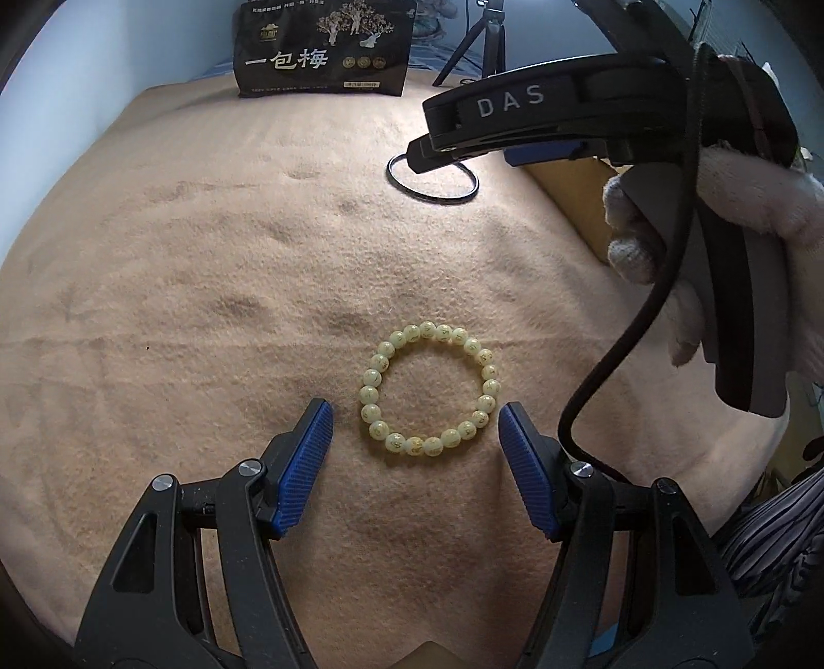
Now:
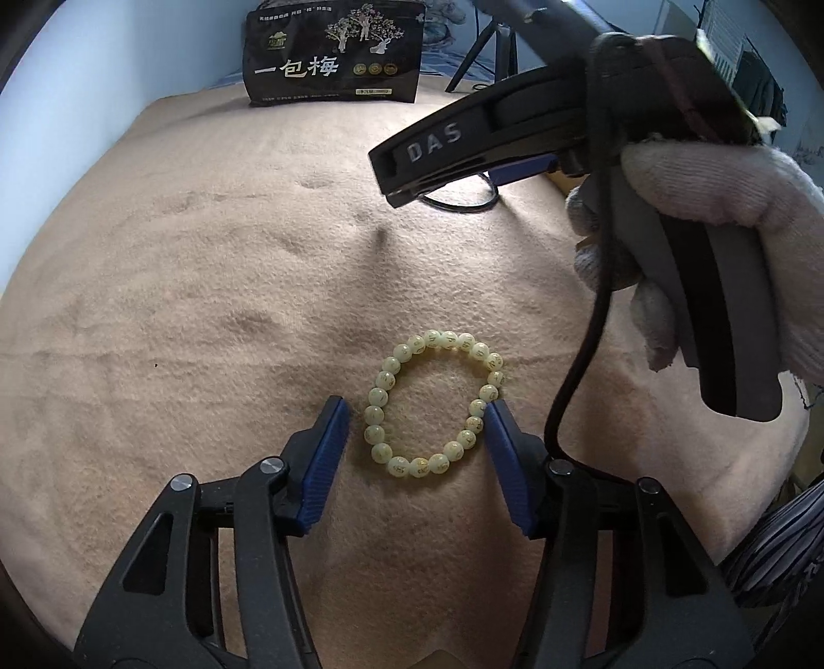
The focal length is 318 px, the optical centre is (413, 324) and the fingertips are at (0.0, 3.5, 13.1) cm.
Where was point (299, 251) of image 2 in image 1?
[286, 239]
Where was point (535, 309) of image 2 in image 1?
[510, 297]
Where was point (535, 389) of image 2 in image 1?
[510, 372]
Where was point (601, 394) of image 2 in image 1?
[574, 380]
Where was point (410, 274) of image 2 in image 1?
[392, 262]
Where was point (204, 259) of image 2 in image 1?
[194, 247]
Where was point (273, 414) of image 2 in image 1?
[258, 391]
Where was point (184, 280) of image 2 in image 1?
[175, 267]
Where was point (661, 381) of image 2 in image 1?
[632, 369]
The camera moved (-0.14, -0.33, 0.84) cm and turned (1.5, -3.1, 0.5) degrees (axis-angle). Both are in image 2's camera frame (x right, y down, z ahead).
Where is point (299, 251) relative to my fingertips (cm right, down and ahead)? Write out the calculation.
Match in image 1: (286, 239)
Lens distortion: small
Without the rotation = (286, 239) rotated by (-1.5, 3.1, -0.5) degrees = (306, 250)
Parallax in x = 306 − 299 = 7 px, too small to triangulate
Depth by eye ≈ 16.1 cm
Right of the camera ≈ -6.1 cm
Down from the camera ≈ -4.0 cm
From the fingertips = (right, down, depth) − fingertips = (-6.1, -4.0, 16.1) − (0.0, 3.5, 13.1) = (-6.1, -7.5, 3.0) cm
If I closed now, would that point be between the fingertips? no
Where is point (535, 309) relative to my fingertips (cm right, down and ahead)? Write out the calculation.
Match in image 1: (510, 297)
Lens distortion: small
Without the rotation = (510, 297) rotated by (-1.5, 3.1, -0.5) degrees = (529, 304)
Parallax in x = 529 − 535 = -6 px, too small to triangulate
Depth by eye ≈ 15.7 cm
Right of the camera ≈ 6.4 cm
Down from the camera ≈ -0.8 cm
From the fingertips = (right, down, depth) − fingertips = (6.4, -0.8, 15.7) − (0.0, 3.5, 13.1) = (6.4, -4.3, 2.6) cm
If I closed now, would that point be between the fingertips? no
